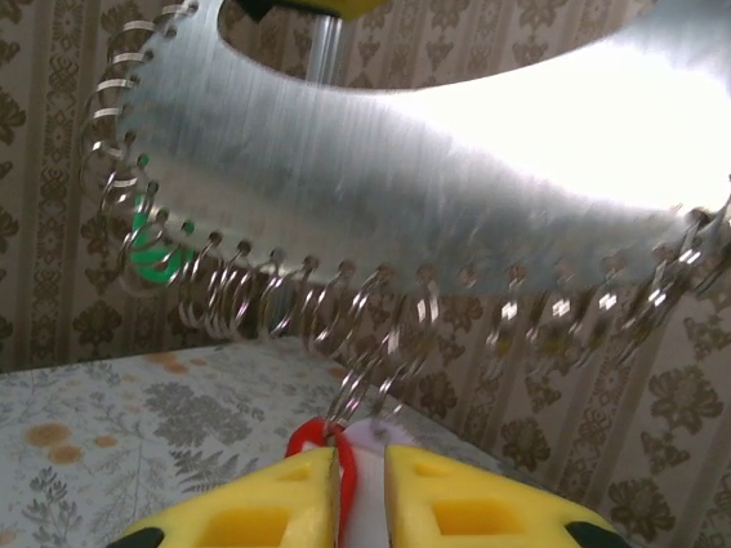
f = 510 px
i need the depth for pixel x=672, y=432
Measure in mm.
540 mm
Which is further into the scene, pixel x=413, y=97 or pixel x=441, y=477?
Pixel x=413, y=97
I'd like the distance from the camera to pixel x=266, y=98. Measure in mm.
134 mm
how far apart pixel x=266, y=98 and pixel x=527, y=225
Measure in mm.
76 mm
depth from camera for pixel x=594, y=373
Measure in mm.
593 mm
I need to know if pixel x=194, y=27 is closer than 84 mm to the camera. Yes or no?
No
